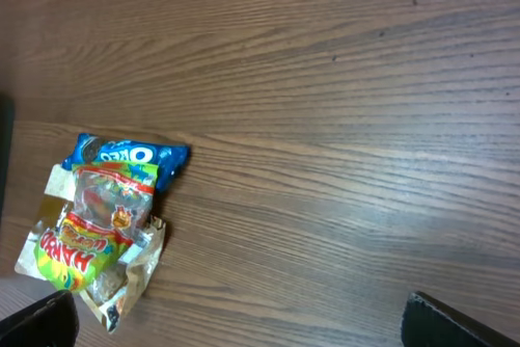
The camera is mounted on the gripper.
Query: fingertips to the snack pouch located at x=80, y=247 under 580 millimetres?
Result: Yes
